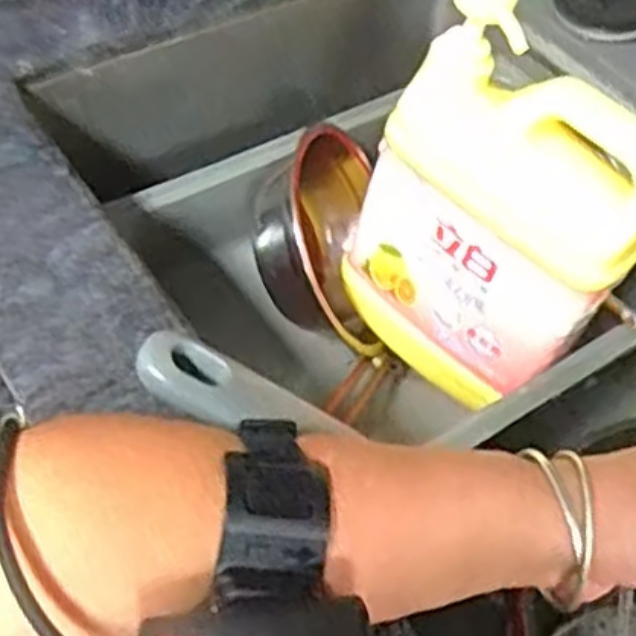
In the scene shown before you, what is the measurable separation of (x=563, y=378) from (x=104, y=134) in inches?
13.51

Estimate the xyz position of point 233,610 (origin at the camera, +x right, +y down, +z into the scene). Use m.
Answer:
(-0.026, 0.090, 0.295)

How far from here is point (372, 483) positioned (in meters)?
0.33

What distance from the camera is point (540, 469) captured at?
34.0cm

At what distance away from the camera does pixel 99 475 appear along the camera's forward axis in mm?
317

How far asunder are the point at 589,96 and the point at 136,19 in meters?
0.32

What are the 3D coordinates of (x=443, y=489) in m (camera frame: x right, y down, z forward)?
(0.044, 0.059, 0.329)

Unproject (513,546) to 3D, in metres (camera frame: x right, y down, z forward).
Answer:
(0.067, 0.078, 0.325)

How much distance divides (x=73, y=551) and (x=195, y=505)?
4.1cm

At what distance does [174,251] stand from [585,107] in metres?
0.30

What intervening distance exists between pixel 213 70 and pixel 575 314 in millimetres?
317

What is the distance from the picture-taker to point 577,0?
64.7 cm

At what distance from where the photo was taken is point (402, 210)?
527 millimetres

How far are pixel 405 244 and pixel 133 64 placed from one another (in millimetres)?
222

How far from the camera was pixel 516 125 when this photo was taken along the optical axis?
45.8cm

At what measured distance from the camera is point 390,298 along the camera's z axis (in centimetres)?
57.4

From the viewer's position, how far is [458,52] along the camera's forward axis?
18.34 inches

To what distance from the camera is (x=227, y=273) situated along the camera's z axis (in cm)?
65.6
